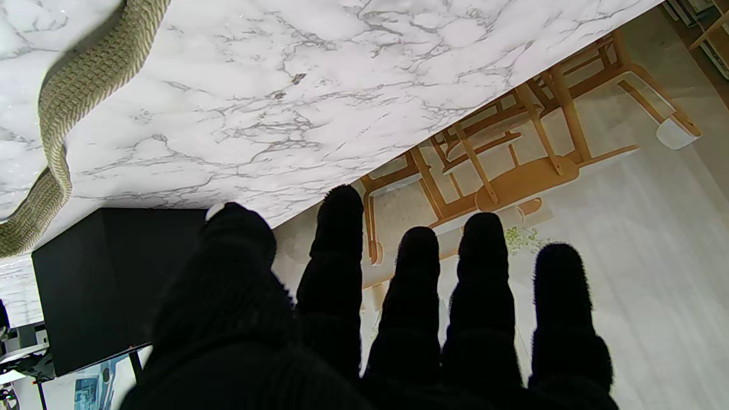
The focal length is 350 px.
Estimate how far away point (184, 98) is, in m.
0.244
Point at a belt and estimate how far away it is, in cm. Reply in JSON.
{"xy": [83, 80], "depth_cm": 19.1}
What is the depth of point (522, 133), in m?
0.623
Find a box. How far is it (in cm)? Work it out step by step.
Position in the image: (109, 276)
Opposite edges: (113, 208), (140, 348)
Apparent size = sqrt((140 - 113)**2 + (348 - 208)**2) = 143 px
Actual size ~ 14.8 cm
Distance = focal length * actual size / apparent size = 350 * 14.8 / 143 = 36.2 cm
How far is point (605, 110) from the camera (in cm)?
57.9
